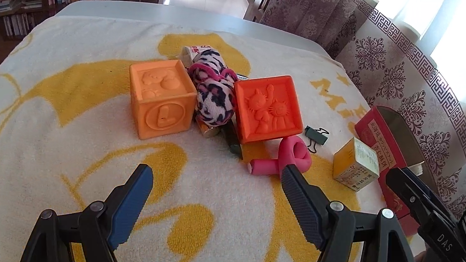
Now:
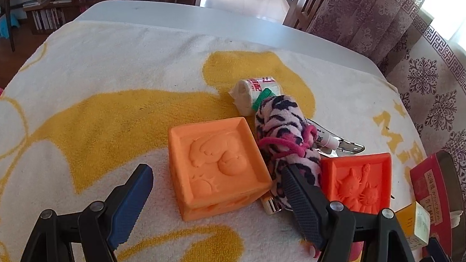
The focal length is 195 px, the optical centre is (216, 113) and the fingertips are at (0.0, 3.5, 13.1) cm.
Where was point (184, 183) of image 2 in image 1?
[138, 93]
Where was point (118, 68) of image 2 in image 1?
[93, 47]
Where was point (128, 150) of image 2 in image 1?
[101, 96]
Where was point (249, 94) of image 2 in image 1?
[189, 55]
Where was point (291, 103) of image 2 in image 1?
[214, 52]
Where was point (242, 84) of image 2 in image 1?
[185, 49]
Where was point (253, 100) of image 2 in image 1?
[192, 59]
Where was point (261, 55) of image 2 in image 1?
[205, 36]
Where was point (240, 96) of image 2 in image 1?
[184, 57]
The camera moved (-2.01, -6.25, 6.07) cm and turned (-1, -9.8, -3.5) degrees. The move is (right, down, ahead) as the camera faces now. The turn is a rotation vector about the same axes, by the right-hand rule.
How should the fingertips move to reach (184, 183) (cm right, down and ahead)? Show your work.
In image 1: (138, 93)
Lens distortion: small
With the camera's turn undone = (138, 93) rotated by (1, 9.8, 3.5) degrees = (176, 87)
Shift in y = 87 − 183 = -96 px
Pixels from centre = 87 − 113 = -26 px
Depth = (focal length × move down − pixels from centre × move ahead) / shift = (195 × (-6.25) − (-26) × 6.07) / (-96) = (-1218.75 − (-157.82)) / (-96) = -1060.93 / (-96) = 11.1 cm
Right of the camera ≈ -1.9 cm
Down from the camera ≈ 4.2 cm
Offset = (right, down, depth) − fingertips = (-1.9, 4.2, 11.1) − (0.0, 3.5, 13.1) = (-1.9, 0.7, -2.0) cm
Would the fingertips close on that exact spot? yes
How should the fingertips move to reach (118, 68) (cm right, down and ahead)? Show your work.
In image 1: (93, 47)
Lens distortion: too large to triangulate
Estimated depth ≈ 21.5 cm
Right of the camera ≈ -12.1 cm
Down from the camera ≈ -5.6 cm
Offset = (right, down, depth) − fingertips = (-12.1, -5.6, 21.5) − (0.0, 3.5, 13.1) = (-12.1, -9.1, 8.4) cm
Would the fingertips close on that exact spot? no
